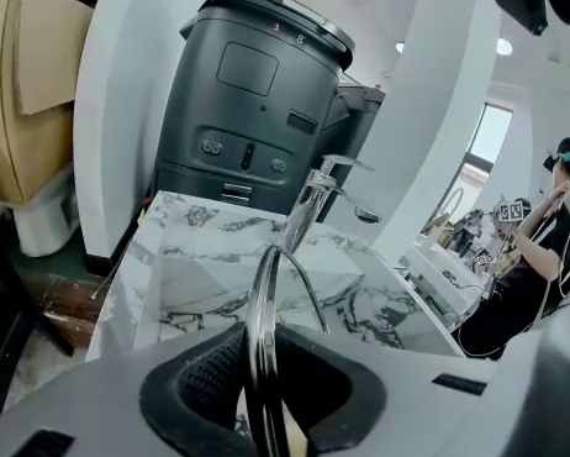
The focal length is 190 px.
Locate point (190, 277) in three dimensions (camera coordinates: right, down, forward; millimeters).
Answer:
(-137, 72, 244)

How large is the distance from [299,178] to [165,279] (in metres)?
0.617

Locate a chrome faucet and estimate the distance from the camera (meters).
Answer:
[307, 203], 0.284 meters

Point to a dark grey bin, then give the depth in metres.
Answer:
(249, 105), 0.511 metres

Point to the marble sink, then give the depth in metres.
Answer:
[194,289], 0.260 metres

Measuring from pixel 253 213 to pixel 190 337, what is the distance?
26.9cm

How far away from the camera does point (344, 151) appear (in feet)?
3.214

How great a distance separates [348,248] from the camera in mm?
456

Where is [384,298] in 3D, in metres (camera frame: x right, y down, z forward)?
(0.208, 0.141, 0.358)

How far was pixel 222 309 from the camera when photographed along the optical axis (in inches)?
12.12

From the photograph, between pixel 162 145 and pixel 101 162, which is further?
pixel 162 145

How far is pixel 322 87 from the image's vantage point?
0.587m

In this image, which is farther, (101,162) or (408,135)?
(408,135)

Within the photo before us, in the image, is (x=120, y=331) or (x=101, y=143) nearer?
(x=120, y=331)

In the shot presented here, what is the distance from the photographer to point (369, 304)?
384mm

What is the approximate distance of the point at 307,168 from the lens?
74.0cm

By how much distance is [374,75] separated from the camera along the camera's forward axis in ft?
9.960

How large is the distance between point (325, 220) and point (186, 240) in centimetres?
62.6

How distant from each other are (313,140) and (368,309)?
59.4 cm

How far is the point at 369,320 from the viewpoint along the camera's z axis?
37.2cm
